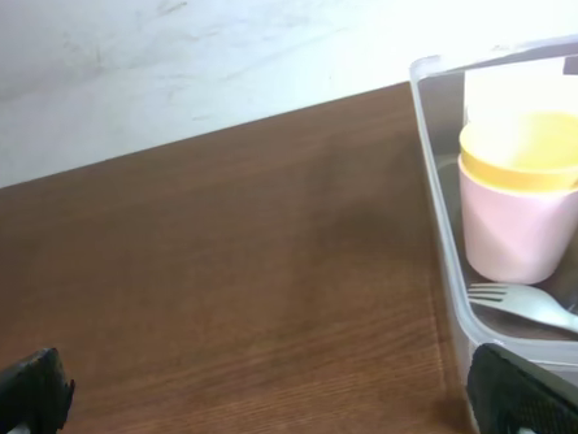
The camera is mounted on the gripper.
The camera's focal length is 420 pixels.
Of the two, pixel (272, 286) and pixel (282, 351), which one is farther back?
pixel (272, 286)
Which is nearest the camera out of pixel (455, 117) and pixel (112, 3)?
pixel (455, 117)
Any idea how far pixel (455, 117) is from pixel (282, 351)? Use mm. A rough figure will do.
276 mm
